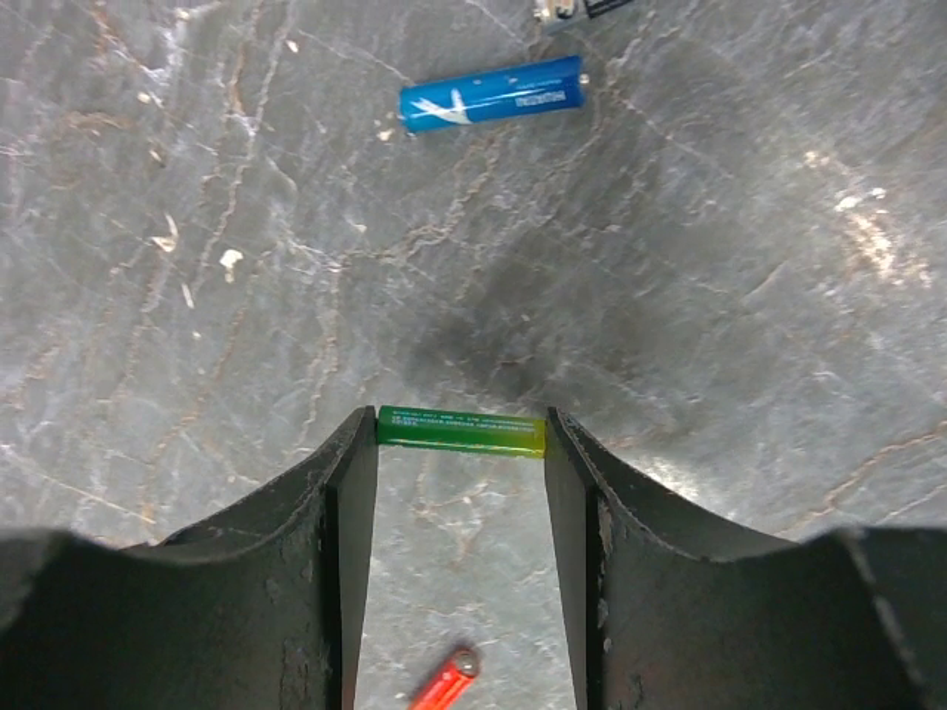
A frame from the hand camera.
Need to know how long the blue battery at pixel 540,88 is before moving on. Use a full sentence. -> The object referred to as the blue battery at pixel 540,88 is roughly 4.2 cm long.
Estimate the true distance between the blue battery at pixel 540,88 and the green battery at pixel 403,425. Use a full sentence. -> From the blue battery at pixel 540,88 to the green battery at pixel 403,425 it is 8.4 cm.
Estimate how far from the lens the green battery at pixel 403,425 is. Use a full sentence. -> Along the camera's viewing axis, the green battery at pixel 403,425 is 14.6 cm out.
